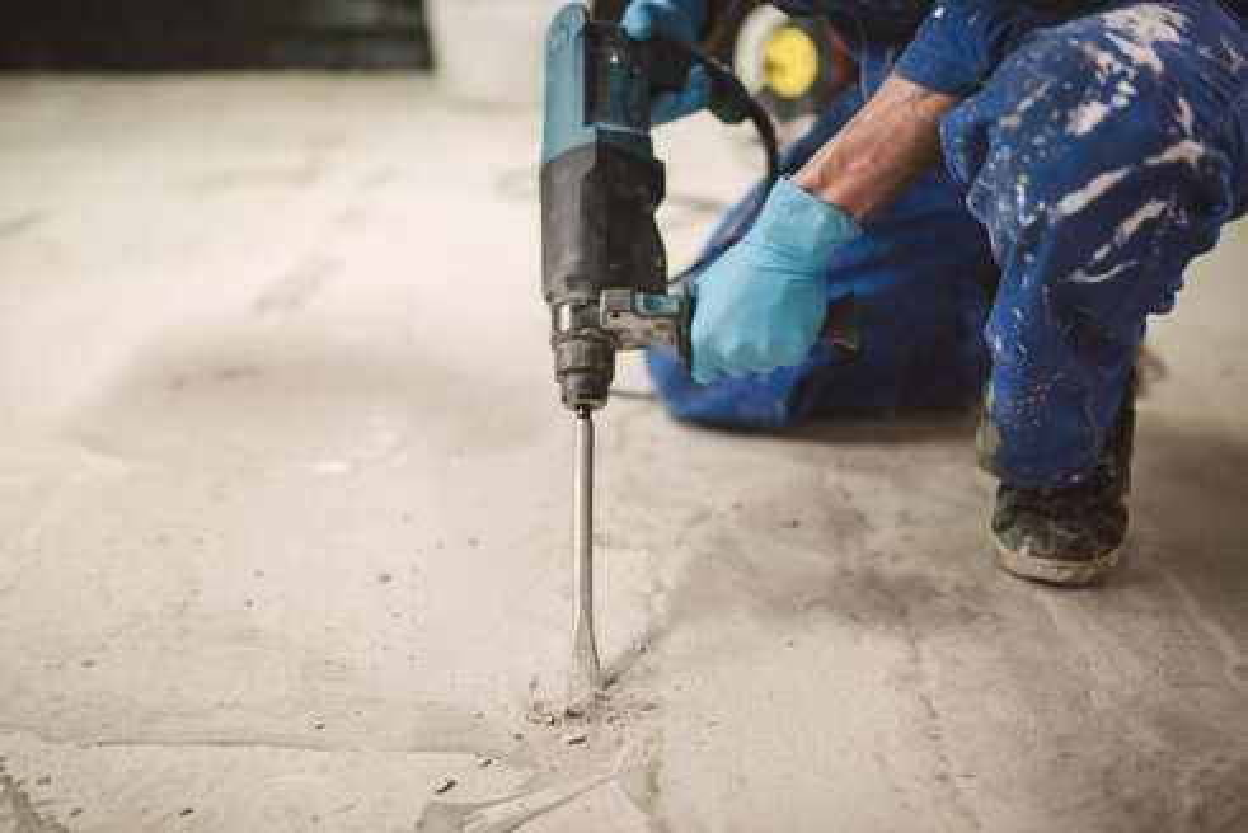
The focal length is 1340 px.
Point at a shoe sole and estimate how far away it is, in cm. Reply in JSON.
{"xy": [1056, 567], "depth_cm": 111.4}
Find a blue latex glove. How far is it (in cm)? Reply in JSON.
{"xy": [768, 288], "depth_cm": 104.2}
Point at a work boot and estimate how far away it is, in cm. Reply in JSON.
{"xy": [1071, 516], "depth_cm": 112.0}
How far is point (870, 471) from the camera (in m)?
1.30
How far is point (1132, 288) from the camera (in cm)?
96.4
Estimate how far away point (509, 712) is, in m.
1.00
